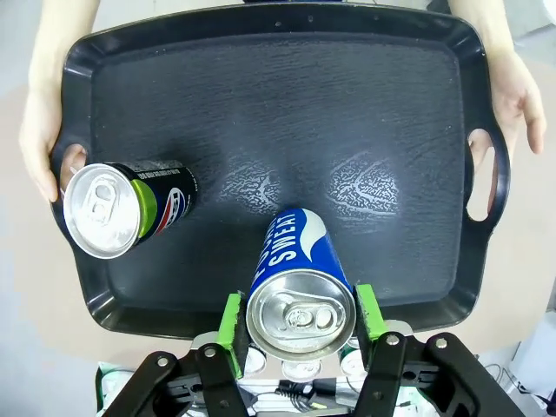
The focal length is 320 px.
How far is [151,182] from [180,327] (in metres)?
0.163

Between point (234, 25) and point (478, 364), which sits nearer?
point (478, 364)

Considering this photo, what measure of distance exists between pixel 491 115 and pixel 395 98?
3.59 inches

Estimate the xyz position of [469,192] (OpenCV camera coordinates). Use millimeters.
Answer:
(181, -18, 258)

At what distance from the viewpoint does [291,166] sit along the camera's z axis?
259 mm

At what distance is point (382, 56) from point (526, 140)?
0.408 metres

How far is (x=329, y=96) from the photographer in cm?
24.7

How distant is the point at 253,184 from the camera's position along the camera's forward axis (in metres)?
0.264

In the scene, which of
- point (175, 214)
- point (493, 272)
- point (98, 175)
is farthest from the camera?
point (493, 272)

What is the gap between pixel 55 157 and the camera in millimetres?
236

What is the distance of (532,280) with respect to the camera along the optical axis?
48.8 cm

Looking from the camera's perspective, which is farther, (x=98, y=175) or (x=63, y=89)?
(x=63, y=89)

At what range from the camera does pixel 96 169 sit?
148mm

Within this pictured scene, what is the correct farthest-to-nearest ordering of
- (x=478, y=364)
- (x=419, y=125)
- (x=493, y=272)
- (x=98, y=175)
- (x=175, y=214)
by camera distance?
(x=493, y=272) > (x=419, y=125) > (x=175, y=214) > (x=98, y=175) > (x=478, y=364)

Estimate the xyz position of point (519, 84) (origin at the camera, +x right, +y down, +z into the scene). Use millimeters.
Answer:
(203, -106, 191)

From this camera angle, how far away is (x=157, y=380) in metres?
0.093

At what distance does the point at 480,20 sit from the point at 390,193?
0.638ft

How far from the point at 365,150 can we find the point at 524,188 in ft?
1.397

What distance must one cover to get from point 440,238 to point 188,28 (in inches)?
11.54

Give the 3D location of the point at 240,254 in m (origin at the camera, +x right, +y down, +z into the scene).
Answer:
(-0.033, 0.038, 0.277)

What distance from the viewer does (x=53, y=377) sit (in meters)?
1.331

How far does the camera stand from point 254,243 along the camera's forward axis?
0.274 metres

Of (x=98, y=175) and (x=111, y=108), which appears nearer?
(x=98, y=175)
